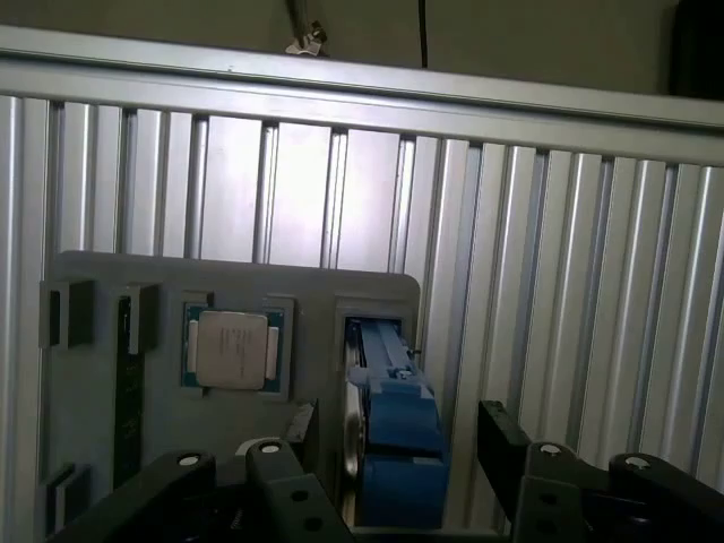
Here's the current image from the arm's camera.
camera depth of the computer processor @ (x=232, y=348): 238 mm.
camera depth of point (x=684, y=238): 268 mm.
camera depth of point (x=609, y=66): 1014 mm.
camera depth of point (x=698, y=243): 269 mm.
